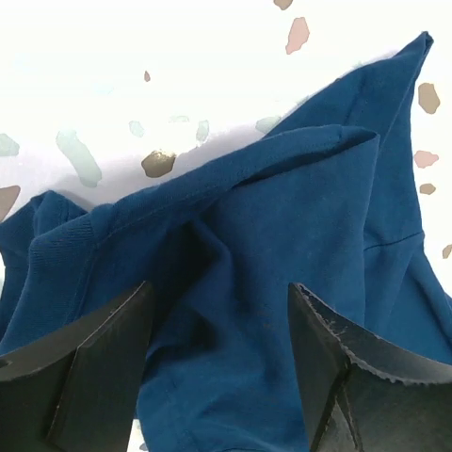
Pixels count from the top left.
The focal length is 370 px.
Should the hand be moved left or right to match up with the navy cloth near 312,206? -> right
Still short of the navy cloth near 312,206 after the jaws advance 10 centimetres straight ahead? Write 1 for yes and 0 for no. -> 0
